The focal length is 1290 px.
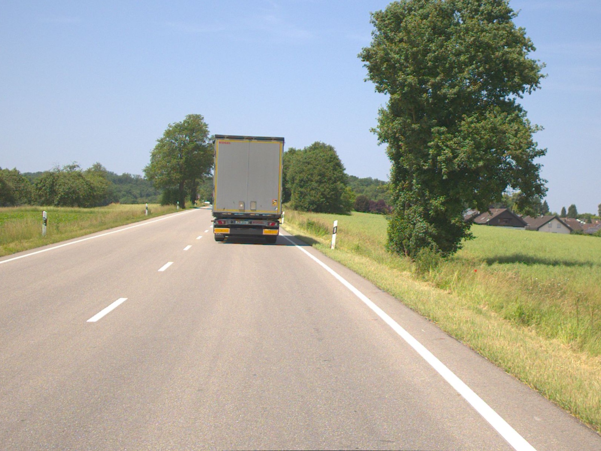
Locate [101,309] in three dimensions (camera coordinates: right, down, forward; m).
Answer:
(-2.83, 1.18, 18.34)

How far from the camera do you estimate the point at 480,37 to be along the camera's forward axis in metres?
41.8

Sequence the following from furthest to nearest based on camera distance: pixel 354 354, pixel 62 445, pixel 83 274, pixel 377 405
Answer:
pixel 83 274, pixel 354 354, pixel 377 405, pixel 62 445

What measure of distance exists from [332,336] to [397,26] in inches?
1198

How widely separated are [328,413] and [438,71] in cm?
3354

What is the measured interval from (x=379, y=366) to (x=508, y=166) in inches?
1218

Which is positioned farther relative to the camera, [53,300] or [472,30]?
[472,30]

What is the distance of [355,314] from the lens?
1789cm

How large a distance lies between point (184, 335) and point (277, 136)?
32.0 m

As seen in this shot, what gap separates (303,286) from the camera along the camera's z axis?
78.2 ft

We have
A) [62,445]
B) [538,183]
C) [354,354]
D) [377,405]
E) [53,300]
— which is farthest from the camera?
[538,183]

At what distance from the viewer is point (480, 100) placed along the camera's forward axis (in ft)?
140

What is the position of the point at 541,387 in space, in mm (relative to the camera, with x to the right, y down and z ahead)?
(2044, 1365, 10904)

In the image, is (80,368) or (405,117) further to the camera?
(405,117)

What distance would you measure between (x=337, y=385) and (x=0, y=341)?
4855mm

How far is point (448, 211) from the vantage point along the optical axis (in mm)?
42615

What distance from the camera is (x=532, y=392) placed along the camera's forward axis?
10.6 metres

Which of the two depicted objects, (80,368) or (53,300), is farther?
(53,300)

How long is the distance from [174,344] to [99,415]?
4.68m

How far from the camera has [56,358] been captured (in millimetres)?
12628

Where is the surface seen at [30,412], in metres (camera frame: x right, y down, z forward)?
(-1.96, 1.35, 9.38)

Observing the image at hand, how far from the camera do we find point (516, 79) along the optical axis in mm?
43250

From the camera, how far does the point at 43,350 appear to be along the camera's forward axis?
1335 centimetres
